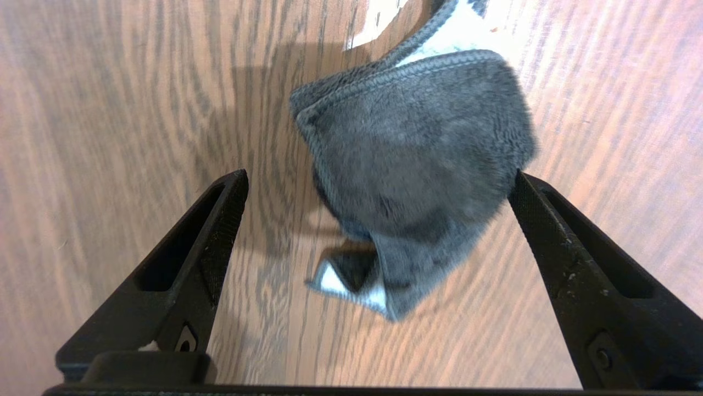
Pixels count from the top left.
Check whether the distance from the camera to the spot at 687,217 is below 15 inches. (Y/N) Y
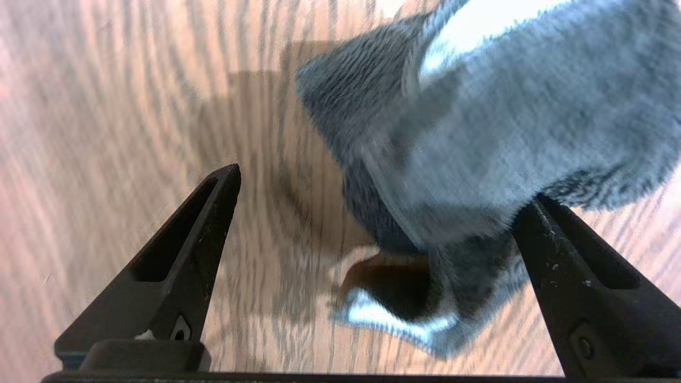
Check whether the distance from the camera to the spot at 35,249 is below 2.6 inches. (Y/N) N
